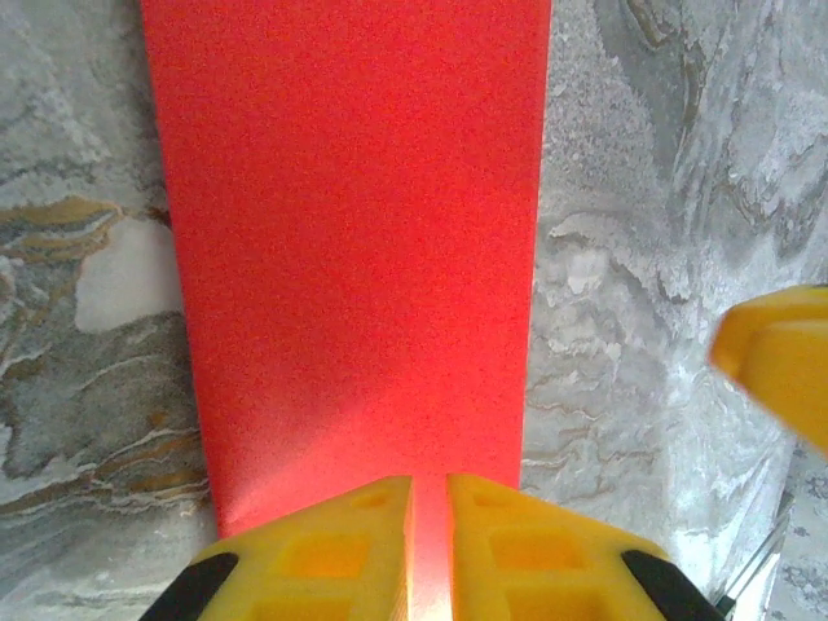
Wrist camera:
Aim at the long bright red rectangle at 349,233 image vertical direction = up
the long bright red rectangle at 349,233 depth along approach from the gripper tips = 0.9 inches
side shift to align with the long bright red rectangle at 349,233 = left by 0.6 inches
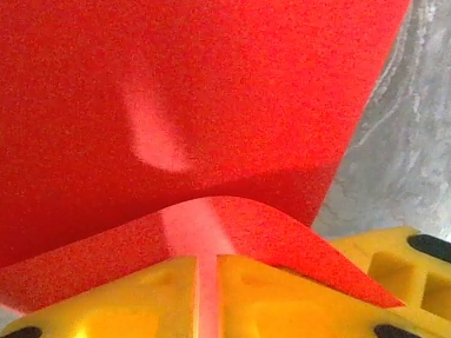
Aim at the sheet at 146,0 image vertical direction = up
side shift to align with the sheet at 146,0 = left by 0.3 inches
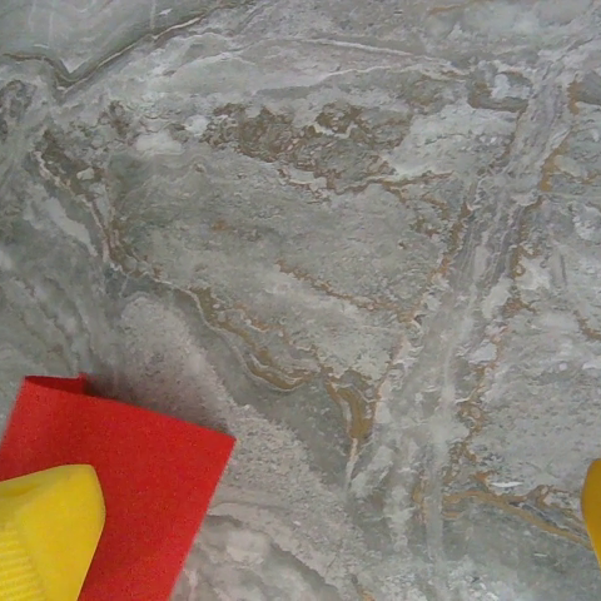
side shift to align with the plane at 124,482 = left by 4.2 inches
